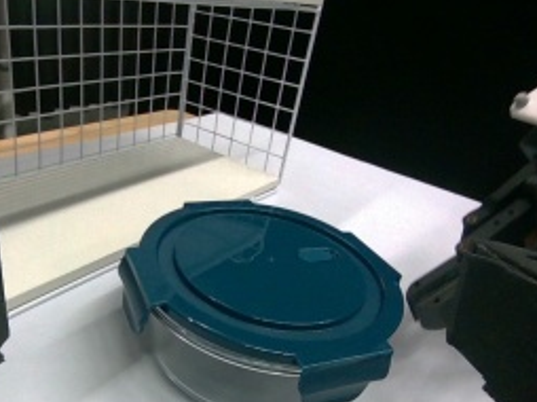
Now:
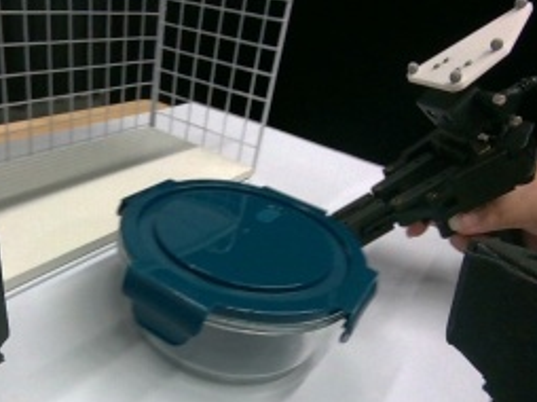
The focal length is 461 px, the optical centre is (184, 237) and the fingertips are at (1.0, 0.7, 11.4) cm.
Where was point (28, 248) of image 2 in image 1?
[56, 256]
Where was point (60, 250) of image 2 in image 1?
[86, 259]
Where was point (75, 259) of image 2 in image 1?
[98, 268]
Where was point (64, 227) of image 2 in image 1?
[91, 236]
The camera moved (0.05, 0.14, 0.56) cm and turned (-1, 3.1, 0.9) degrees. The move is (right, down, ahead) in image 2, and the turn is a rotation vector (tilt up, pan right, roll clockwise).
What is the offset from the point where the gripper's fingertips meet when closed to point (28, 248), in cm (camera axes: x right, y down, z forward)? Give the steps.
Match in image 1: (56, 256)
Lens distortion: small
With the camera's turn undone = (56, 256) rotated by (1, -3.1, -0.9) degrees = (29, 250)
Shift in y = 250 - 248 = 2 px, too small to triangulate
Depth ≈ 32.7 cm
Right of the camera = (x - centre x) * depth / focal length = (28 - 184) * 32.7 / 461 = -11.1 cm
Down from the camera = (y - centre y) * depth / focal length = (248 - 237) * 32.7 / 461 = 0.8 cm
Offset = (right, down, depth) - fingertips = (-11.1, 0.8, 32.7) - (1.0, 0.7, 11.4) = (-12.1, 0.1, 21.3) cm
Between the fingers? no
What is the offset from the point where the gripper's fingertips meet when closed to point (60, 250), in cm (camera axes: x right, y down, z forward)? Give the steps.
Match in image 1: (86, 259)
Lens distortion: small
With the camera's turn undone = (86, 259) rotated by (1, -3.1, -0.9) degrees = (60, 253)
Shift in y = 253 - 250 = 3 px, too small to triangulate
Depth ≈ 32.9 cm
Right of the camera = (x - centre x) * depth / focal length = (60 - 184) * 32.9 / 461 = -8.8 cm
Down from the camera = (y - centre y) * depth / focal length = (250 - 237) * 32.9 / 461 = 0.9 cm
Offset = (right, down, depth) - fingertips = (-8.8, 0.9, 32.9) - (1.0, 0.7, 11.4) = (-9.8, 0.2, 21.5) cm
Between the fingers? no
